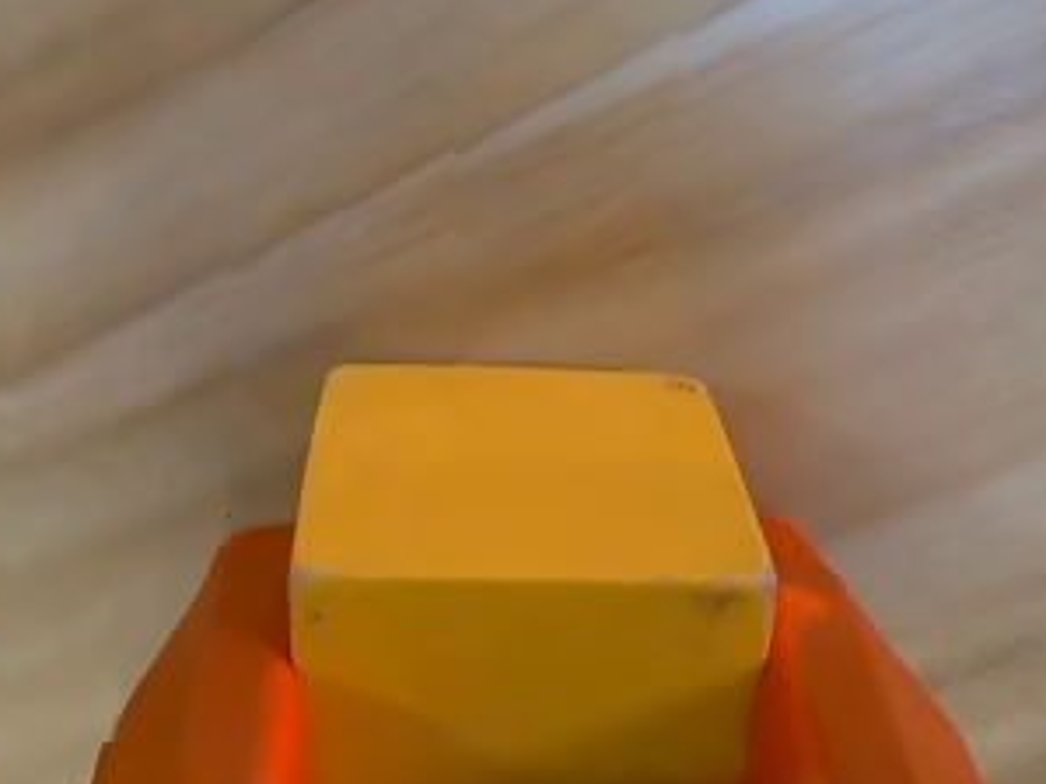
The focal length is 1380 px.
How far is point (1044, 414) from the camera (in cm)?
13.8
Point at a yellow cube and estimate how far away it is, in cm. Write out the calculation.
Position in the image: (529, 558)
Edges: (292, 638), (767, 638)
Apparent size = 767 - 292 = 475 px
Actual size ~ 4.0 cm
Depth = focal length * actual size / apparent size = 1380 * 4.0 / 475 = 11.6 cm
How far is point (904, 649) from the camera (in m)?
0.154
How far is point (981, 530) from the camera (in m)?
0.146
